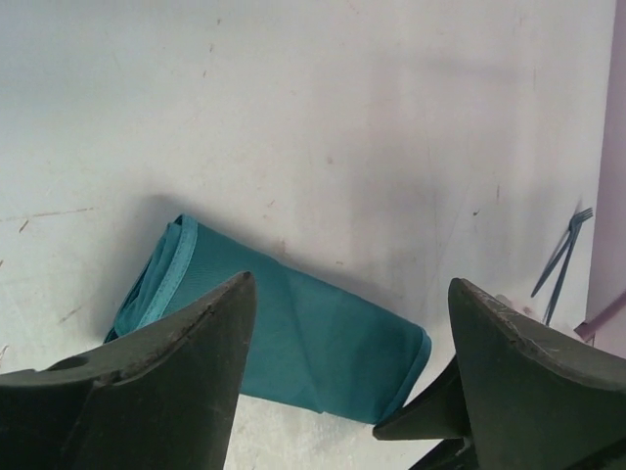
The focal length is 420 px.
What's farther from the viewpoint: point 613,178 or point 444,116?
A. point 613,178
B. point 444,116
A
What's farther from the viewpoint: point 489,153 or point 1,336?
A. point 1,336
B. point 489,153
B
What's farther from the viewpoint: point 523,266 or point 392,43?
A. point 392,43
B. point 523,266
B
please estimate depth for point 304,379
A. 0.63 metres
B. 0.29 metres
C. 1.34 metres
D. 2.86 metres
B
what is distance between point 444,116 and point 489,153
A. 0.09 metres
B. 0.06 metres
A
